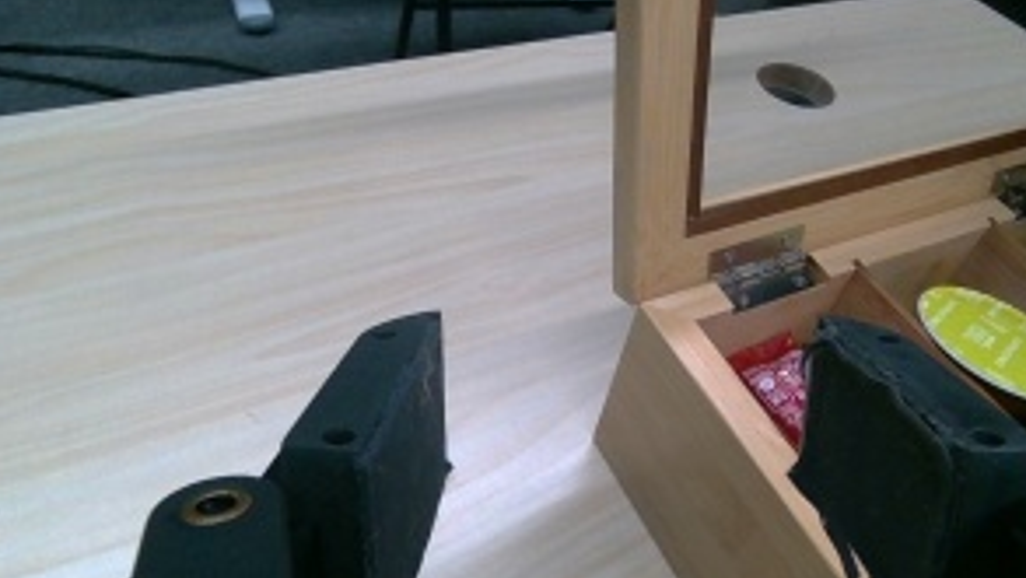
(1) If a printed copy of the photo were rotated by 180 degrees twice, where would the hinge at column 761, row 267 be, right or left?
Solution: right
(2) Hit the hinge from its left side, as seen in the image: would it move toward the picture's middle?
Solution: no
